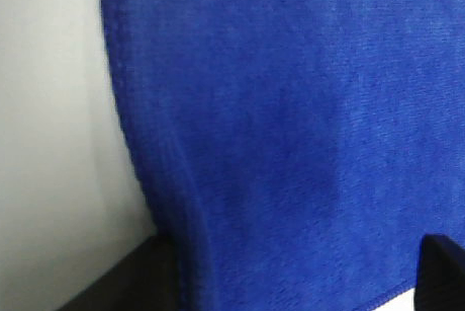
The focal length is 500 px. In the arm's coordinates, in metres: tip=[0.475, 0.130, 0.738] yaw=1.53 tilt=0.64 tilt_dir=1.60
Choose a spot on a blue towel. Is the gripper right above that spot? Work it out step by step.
Blue towel: at (340, 91)
Spot straight below the gripper: (244, 234)
Error right in the image ~ 0.038 m
Error up in the image ~ 0.036 m
Image right, in the arm's axes = (cos(yaw), sin(yaw)) = (cos(1.53), sin(1.53)) = (0.041, 0.999)
Image up, in the arm's axes = (-sin(yaw), cos(yaw)) = (-0.999, 0.041)
Move = error right * image right + error up * image up = 0.038 * (0.041, 0.999) + 0.036 * (-0.999, 0.041) = (-0.034, 0.039) m
Goal = tip + move = (0.475, 0.130) + (-0.034, 0.039) = (0.441, 0.169) m
Distance to move = sqrt((-0.034)**2 + 0.039**2) = 0.052 m
Lined up (within 0.02 m)? 0.052 >= 0.02, so no
